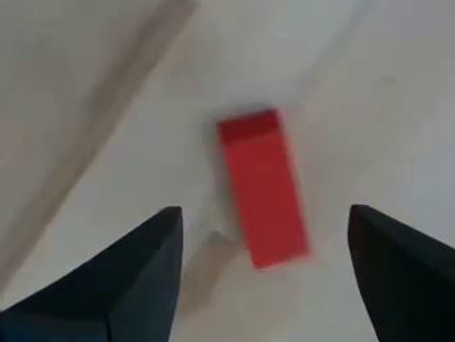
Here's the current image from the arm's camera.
**Teleop here, how wide is the red eraser so I can set the jaws?
A. 6.0 cm
B. 3.6 cm
C. 9.9 cm
D. 2.2 cm**
D.

**The red eraser — how long is it?
A. 5.1 cm
B. 3.5 cm
C. 7.5 cm
D. 11.0 cm**
A.

